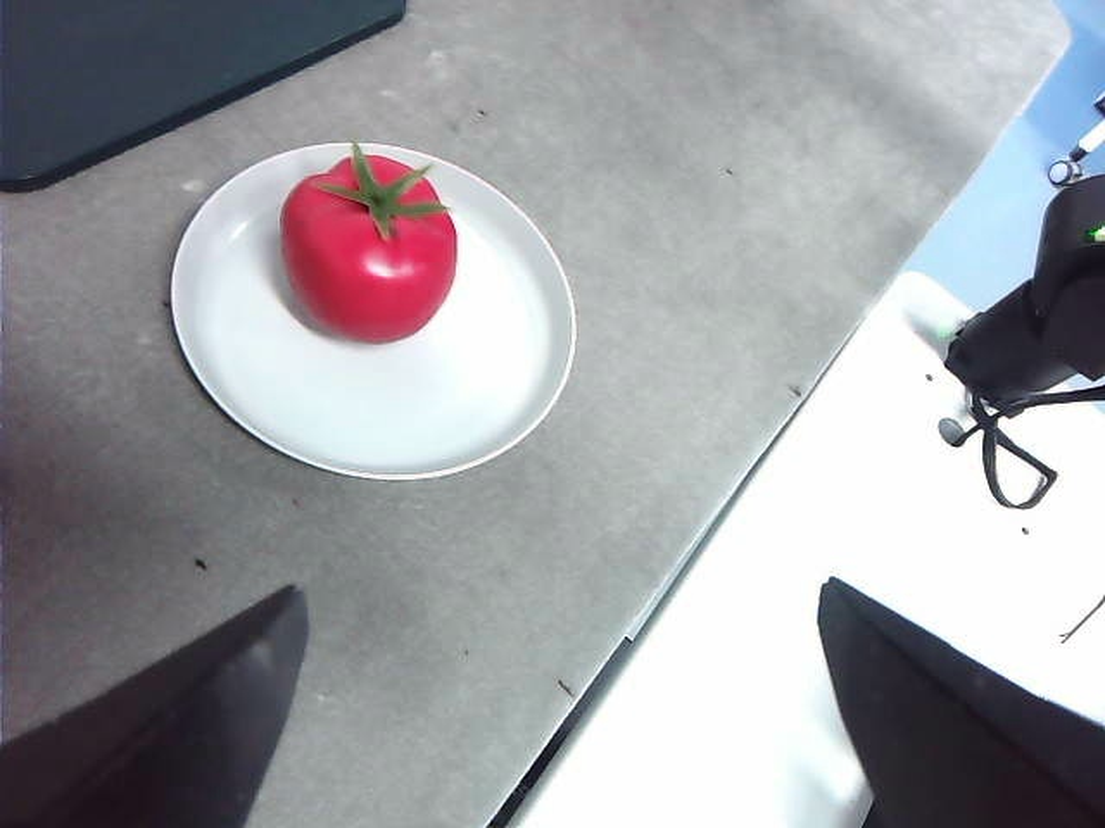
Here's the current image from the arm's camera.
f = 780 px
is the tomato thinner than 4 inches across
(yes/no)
Yes

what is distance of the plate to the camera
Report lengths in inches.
14.8 inches

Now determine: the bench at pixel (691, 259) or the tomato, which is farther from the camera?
The bench

